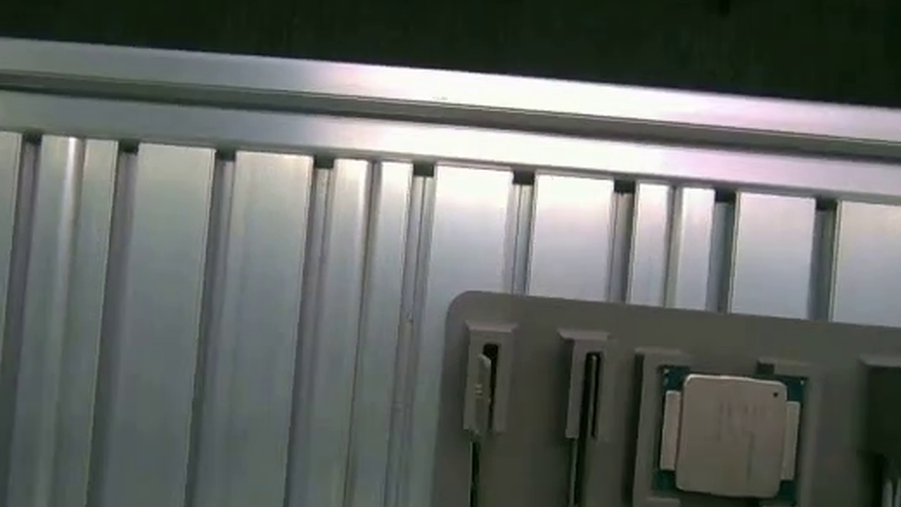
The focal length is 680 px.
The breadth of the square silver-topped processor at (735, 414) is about 0.04 meters.
